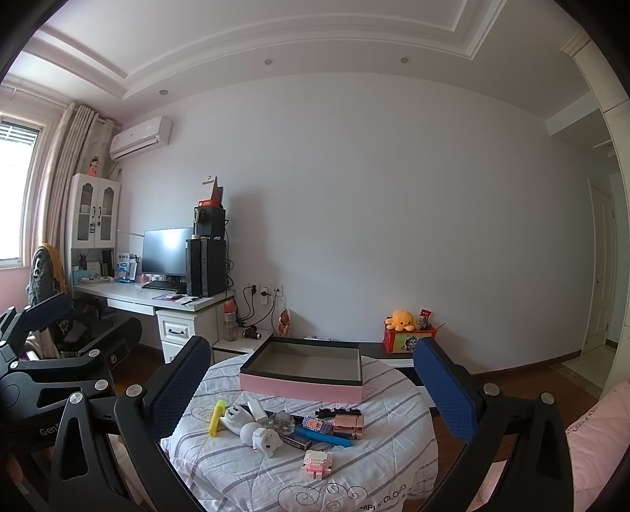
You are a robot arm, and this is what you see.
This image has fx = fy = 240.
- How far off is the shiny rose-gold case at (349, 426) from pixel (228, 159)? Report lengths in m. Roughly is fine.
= 1.9
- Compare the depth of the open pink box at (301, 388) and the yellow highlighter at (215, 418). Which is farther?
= open pink box
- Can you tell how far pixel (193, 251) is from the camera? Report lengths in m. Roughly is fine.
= 1.4
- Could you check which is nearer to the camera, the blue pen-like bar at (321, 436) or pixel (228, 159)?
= blue pen-like bar at (321, 436)
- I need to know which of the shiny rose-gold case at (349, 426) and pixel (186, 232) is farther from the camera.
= pixel (186, 232)
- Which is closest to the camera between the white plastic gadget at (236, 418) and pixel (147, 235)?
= white plastic gadget at (236, 418)
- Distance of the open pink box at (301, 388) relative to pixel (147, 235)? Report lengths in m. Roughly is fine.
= 1.8
